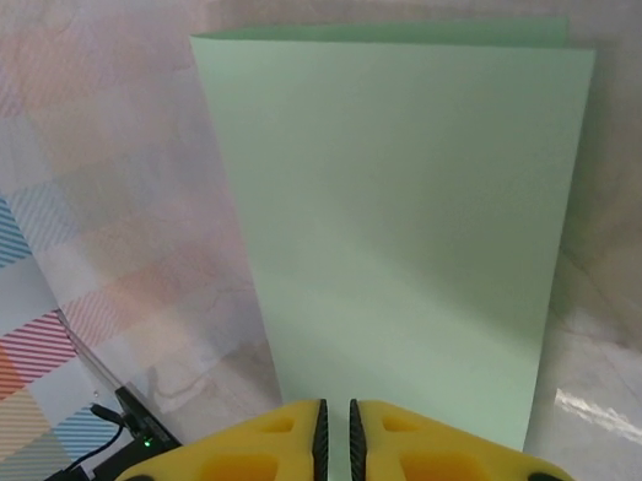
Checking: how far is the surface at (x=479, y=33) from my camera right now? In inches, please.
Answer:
3.2 inches.
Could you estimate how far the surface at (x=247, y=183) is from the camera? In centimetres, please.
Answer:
15.3 centimetres.
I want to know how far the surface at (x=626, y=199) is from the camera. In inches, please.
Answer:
3.0 inches.
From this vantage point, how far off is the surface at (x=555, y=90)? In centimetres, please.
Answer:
7.6 centimetres.
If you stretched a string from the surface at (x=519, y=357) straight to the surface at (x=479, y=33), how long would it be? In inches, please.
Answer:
2.7 inches.
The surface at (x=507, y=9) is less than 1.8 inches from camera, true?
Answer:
No.
